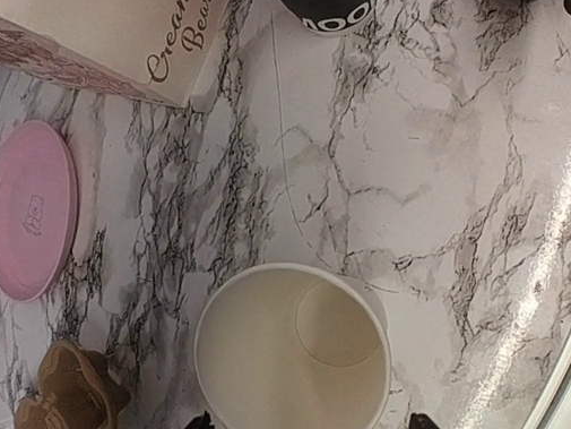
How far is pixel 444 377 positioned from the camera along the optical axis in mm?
222

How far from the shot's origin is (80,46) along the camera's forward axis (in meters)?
0.196

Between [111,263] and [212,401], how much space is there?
0.214m

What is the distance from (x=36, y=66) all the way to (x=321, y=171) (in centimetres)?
25.8

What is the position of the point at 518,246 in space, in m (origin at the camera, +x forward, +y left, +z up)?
(0.214, -0.150, -0.019)

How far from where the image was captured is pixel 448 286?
0.748 ft

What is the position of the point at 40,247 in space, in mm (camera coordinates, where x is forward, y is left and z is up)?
(361, 271, -32)

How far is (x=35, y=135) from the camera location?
364mm

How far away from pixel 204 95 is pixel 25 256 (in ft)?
0.923

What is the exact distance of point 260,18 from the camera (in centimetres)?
29.3

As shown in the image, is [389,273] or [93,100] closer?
[389,273]

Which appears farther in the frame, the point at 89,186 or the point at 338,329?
the point at 89,186

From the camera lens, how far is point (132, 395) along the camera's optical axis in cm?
30.9

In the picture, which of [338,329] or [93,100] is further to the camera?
[93,100]

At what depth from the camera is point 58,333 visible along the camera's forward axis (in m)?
0.351

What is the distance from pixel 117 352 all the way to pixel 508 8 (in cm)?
44.0

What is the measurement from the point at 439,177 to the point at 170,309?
0.230 meters

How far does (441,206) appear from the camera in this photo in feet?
0.767

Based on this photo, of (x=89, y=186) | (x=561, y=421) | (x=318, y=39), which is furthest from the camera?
(x=89, y=186)

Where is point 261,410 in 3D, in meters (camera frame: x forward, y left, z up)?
(0.170, 0.013, -0.096)

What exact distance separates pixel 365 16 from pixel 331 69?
4.9 cm

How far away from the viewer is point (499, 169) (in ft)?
0.729

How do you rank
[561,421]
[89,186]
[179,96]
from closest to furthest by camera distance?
[561,421] < [179,96] < [89,186]
